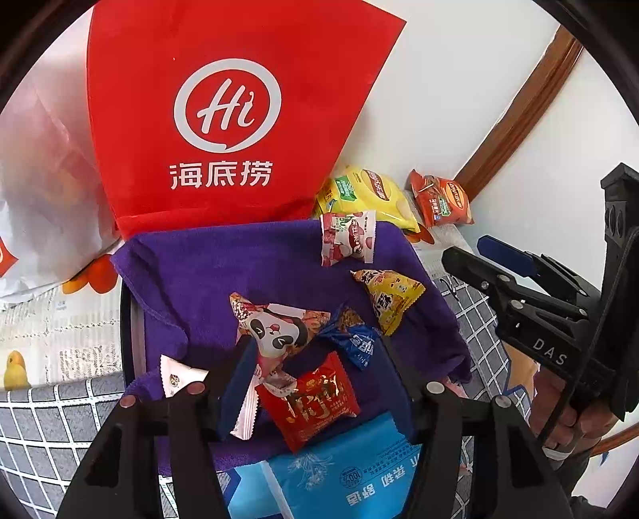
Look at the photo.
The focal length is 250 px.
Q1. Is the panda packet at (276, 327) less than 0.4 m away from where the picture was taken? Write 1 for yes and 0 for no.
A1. 1

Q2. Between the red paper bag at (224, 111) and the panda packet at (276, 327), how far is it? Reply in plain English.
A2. Straight line: 0.167 m.

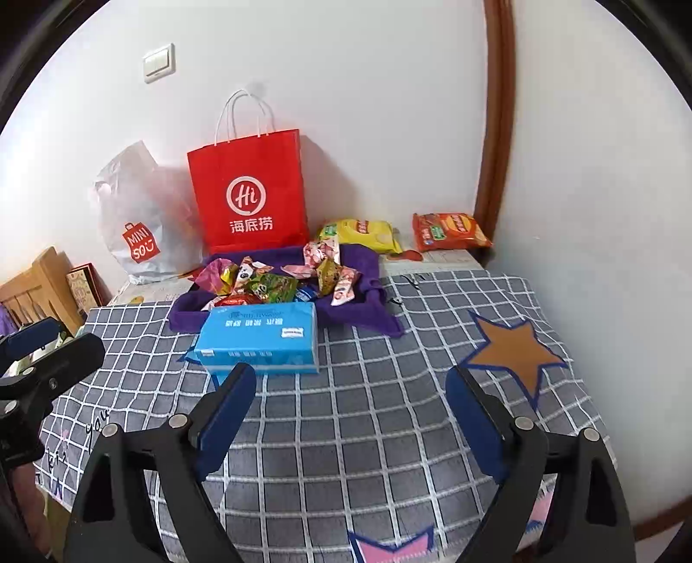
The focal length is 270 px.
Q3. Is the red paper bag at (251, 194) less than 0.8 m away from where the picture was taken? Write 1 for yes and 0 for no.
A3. 1

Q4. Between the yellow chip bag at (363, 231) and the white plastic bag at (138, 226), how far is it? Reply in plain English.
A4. Straight line: 0.514 m.

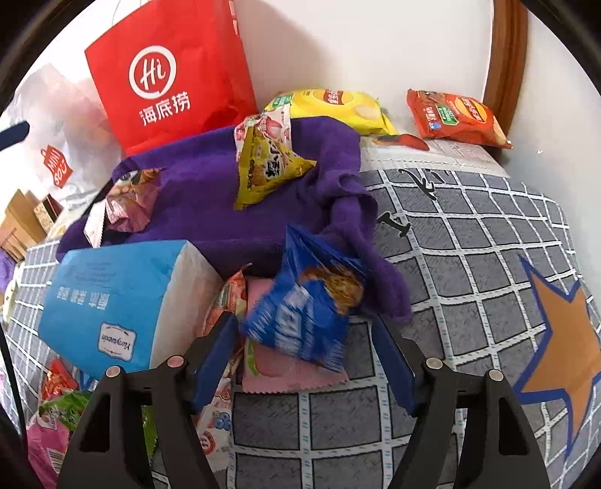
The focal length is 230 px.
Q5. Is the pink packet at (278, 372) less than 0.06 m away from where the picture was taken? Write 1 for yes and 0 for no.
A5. 0

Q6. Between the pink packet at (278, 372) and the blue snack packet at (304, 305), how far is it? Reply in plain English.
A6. Straight line: 0.044 m.

